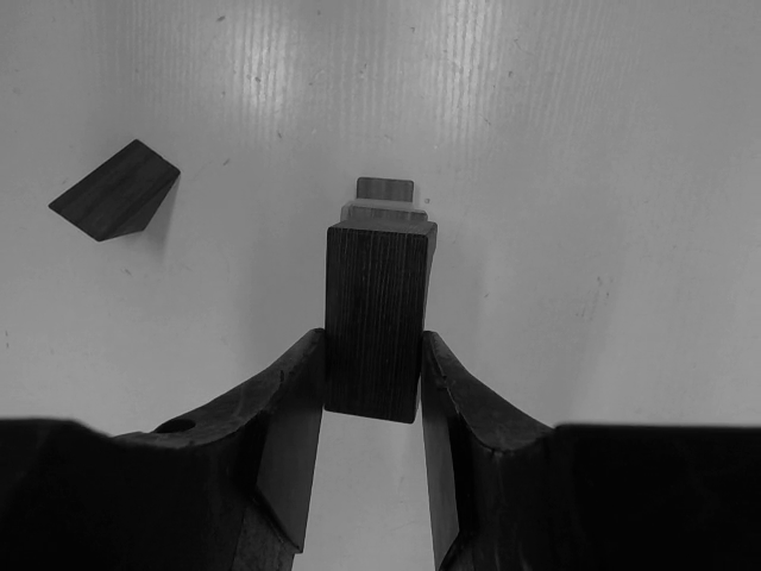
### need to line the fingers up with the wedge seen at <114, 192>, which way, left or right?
Left

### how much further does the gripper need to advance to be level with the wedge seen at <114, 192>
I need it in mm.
104 mm

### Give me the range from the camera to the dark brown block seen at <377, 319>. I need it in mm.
142 mm

